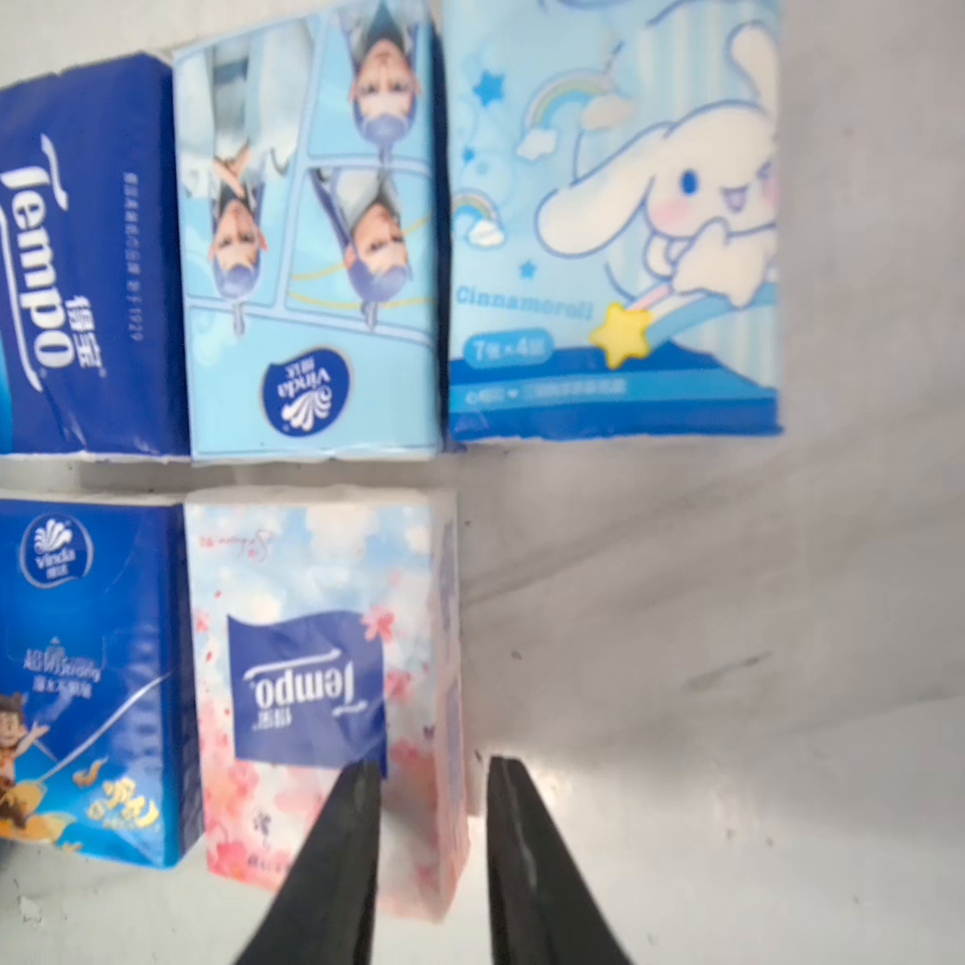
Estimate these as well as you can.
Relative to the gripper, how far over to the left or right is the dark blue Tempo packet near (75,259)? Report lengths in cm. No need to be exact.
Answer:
Probably 7 cm left.
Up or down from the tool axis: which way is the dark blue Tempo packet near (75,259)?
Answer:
For pointing at the dark blue Tempo packet near (75,259), the required vertical shift in the end effector's frame is up.
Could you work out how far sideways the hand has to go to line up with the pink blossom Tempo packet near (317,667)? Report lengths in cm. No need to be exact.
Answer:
Roughly 2 cm left for the pink blossom Tempo packet near (317,667).
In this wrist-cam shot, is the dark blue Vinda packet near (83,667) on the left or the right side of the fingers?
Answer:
left
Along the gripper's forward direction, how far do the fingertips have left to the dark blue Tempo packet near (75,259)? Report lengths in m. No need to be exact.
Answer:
It's 0.05 m.
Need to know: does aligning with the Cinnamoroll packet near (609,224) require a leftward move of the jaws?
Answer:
No
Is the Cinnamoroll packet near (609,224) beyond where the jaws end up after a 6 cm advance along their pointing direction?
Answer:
No
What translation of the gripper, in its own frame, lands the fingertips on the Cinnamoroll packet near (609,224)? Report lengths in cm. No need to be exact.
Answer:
The fingertips will meet the Cinnamoroll packet near (609,224) after a gripper-frame move of 3 cm right, 8 cm up and 3 cm forward.
